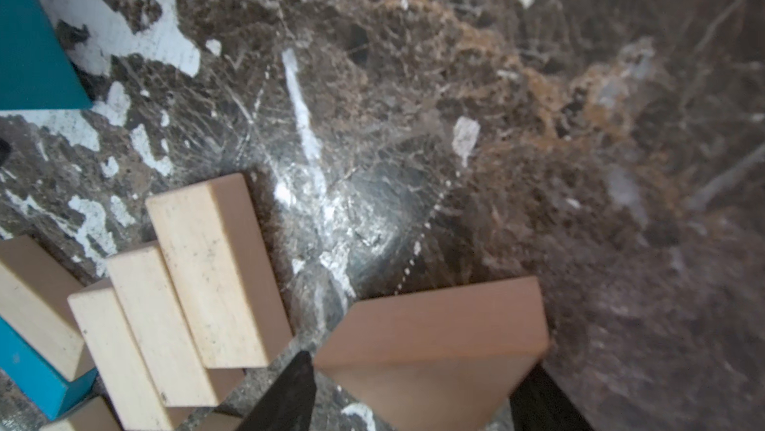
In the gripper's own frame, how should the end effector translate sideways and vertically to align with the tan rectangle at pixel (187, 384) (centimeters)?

8.3 centimeters to the left; 2.9 centimeters down

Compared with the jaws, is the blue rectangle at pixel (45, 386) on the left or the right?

left

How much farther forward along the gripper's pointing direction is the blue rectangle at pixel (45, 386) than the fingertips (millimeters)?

31 millimeters

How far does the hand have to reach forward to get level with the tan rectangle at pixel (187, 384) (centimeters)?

1.4 centimeters

